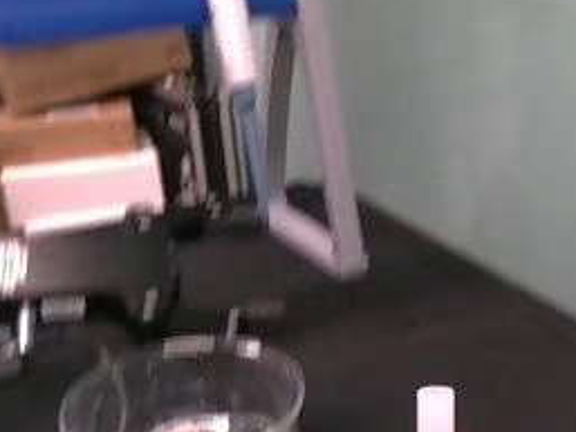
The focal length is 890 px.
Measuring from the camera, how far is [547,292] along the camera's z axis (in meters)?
1.106

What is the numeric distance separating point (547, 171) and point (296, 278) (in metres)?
0.457

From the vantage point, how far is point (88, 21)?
0.641 m

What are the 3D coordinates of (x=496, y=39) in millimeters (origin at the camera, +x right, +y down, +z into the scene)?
(260, -220, 1097)

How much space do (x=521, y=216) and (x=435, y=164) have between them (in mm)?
194

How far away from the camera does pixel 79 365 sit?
62.7cm

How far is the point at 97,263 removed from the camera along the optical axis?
0.474 m

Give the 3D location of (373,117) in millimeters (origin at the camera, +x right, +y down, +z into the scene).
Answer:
(138, -156, 1421)

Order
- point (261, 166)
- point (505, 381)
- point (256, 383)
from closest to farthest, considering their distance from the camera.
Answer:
point (256, 383) → point (505, 381) → point (261, 166)

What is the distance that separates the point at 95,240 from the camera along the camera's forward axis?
48.5cm

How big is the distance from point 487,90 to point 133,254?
758 millimetres

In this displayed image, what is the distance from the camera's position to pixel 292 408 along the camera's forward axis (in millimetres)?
352

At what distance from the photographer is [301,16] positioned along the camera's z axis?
709 mm

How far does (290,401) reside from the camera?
0.357m

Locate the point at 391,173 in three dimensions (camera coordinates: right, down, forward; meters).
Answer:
(0.166, -0.067, 1.408)

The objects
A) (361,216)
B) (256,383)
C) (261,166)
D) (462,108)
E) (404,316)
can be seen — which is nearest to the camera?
(256,383)

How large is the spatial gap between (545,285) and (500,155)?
17.9 centimetres

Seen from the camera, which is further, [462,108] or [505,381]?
[462,108]

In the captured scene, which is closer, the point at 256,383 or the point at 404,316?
the point at 256,383

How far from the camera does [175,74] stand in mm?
2036

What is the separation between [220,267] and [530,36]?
50.7 centimetres

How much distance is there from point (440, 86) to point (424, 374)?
2.361 feet
